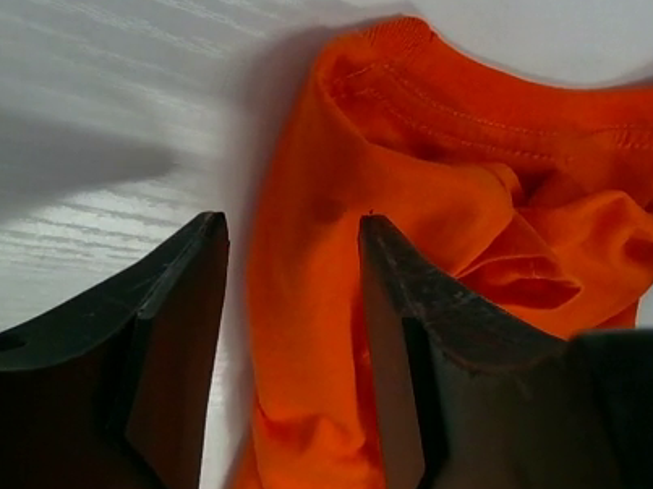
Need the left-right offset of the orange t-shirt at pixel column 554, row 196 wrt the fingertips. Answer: right: 3.5 in
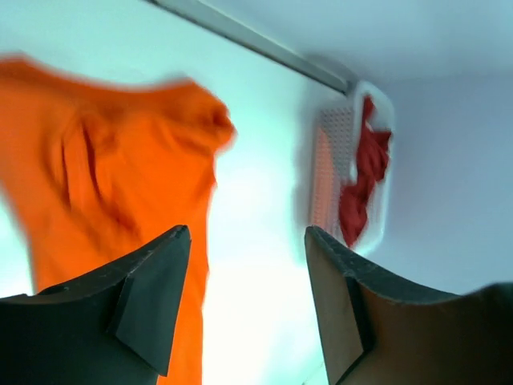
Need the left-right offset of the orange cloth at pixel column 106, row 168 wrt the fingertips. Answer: left: 5.4 in
